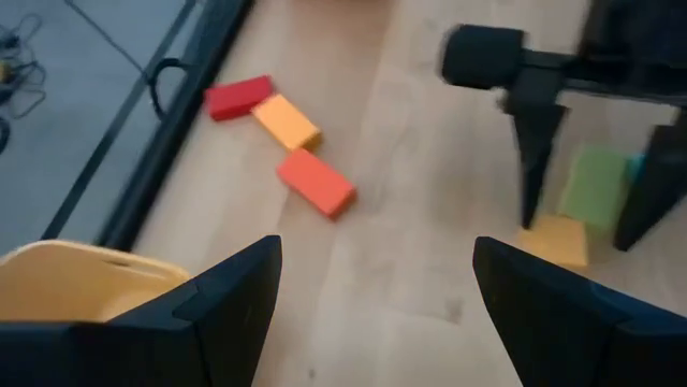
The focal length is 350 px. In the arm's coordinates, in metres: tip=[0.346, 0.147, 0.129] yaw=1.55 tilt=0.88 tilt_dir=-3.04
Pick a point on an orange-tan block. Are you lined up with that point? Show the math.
Orange-tan block: at (554, 241)
Spot straight below the gripper: (392, 327)
Gap right in the image ≈ 0.099 m
Gap up in the image ≈ 0.041 m
Image right, in the arm's axes = (cos(yaw), sin(yaw)) = (cos(1.55), sin(1.55)) = (0.021, 1.000)
Image up, in the arm's axes = (-sin(yaw), cos(yaw)) = (-1.000, 0.021)
Move = gap right × image right + gap up × image up = 0.099 × (0.021, 1.000) + 0.041 × (-1.000, 0.021) = (-0.039, 0.100) m
Target = tip + move = (0.346, 0.147) + (-0.039, 0.100) = (0.307, 0.247) m
Length of the move = √((-0.039)² + 0.100²) = 0.107 m
Lined up (within 0.02 m)? 0.107 ≥ 0.02, so no
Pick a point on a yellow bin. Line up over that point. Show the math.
Yellow bin: at (70, 281)
Spot straight below the gripper: (392, 327)
Gap right in the image ≈ -0.198 m
Gap up in the image ≈ 0.024 m
Image right, in the arm's axes = (cos(yaw), sin(yaw)) = (cos(1.55), sin(1.55)) = (0.021, 1.000)
Image up, in the arm's axes = (-sin(yaw), cos(yaw)) = (-1.000, 0.021)
Move = gap right × image right + gap up × image up = -0.198 × (0.021, 1.000) + 0.024 × (-1.000, 0.021) = (-0.028, -0.197) m
Target = tip + move = (0.346, 0.147) + (-0.028, -0.197) = (0.318, -0.050) m
Length of the move = √((-0.028)² + (-0.197)²) = 0.199 m
Lined up to begin with (within 0.02 m)? 0.199 ≥ 0.02, so no
